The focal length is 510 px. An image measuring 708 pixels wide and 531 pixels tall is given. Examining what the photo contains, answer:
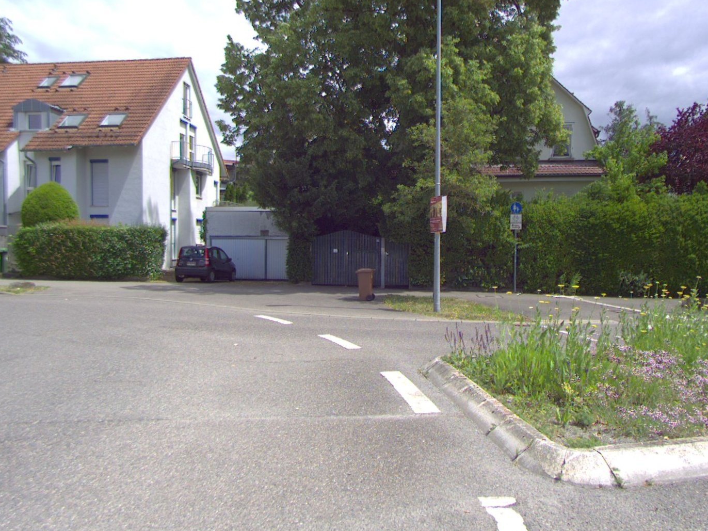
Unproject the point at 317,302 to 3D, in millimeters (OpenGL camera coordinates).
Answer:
(-965, -927, -13463)

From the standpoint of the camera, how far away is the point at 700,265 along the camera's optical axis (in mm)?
17620

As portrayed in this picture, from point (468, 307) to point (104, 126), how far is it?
21.4 m

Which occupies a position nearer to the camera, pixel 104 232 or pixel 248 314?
pixel 248 314

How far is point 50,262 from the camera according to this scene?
20606mm

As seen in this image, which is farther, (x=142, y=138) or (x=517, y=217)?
(x=142, y=138)

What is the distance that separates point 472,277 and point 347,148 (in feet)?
21.6

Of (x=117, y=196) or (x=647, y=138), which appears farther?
(x=117, y=196)

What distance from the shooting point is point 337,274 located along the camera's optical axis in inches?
776

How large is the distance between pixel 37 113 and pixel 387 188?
776 inches

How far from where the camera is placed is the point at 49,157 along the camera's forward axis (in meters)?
25.5

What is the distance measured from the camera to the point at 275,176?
59.7 feet

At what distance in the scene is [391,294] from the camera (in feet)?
49.7

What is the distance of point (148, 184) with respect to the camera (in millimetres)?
26568

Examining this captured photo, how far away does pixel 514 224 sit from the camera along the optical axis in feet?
61.2

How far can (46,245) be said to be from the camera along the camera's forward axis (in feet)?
67.3

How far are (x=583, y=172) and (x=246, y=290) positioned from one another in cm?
1641

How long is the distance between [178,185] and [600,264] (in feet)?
74.2

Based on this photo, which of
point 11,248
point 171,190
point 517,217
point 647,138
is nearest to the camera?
point 517,217

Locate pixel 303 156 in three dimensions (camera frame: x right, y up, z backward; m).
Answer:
(-1.75, 3.60, -17.39)

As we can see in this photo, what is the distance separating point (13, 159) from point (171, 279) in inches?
547

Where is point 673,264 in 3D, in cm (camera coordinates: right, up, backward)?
(1127, 4, -1779)

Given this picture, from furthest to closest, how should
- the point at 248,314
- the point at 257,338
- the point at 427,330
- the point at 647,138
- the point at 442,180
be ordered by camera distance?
the point at 647,138 > the point at 442,180 > the point at 248,314 > the point at 427,330 > the point at 257,338
